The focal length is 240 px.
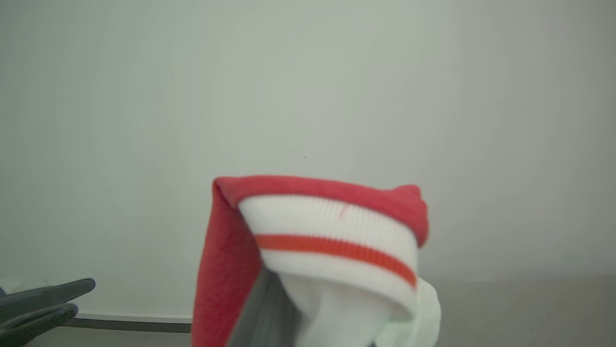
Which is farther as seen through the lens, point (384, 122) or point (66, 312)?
point (384, 122)

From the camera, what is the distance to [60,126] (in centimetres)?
65.0

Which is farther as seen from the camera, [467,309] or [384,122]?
[467,309]

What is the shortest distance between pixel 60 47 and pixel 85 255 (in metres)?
0.62

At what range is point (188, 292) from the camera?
756 mm

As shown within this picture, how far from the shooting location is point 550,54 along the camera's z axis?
1.899 ft

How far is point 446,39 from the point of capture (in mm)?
585

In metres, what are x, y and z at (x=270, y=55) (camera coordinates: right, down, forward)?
(-0.095, -0.361, 0.607)

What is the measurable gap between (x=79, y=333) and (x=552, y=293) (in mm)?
1627

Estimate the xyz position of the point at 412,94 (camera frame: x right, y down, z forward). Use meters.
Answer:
(0.283, -0.263, 0.618)

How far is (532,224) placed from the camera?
684 millimetres

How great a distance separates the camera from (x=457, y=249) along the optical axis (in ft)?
2.34

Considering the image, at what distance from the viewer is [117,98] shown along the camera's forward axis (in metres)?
0.63

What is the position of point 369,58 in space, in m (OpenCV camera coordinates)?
(0.164, -0.351, 0.602)

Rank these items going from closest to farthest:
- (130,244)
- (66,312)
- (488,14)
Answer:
(66,312), (488,14), (130,244)

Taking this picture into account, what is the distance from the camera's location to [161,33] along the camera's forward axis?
1.963 feet

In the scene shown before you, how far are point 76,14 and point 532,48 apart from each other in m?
1.23

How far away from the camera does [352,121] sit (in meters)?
0.64

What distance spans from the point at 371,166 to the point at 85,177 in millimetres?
850

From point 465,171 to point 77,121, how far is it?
1127 mm

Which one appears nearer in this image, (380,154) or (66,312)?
(66,312)

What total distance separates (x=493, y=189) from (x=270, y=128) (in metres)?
0.67

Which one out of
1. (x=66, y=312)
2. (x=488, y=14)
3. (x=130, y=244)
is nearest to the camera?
(x=66, y=312)
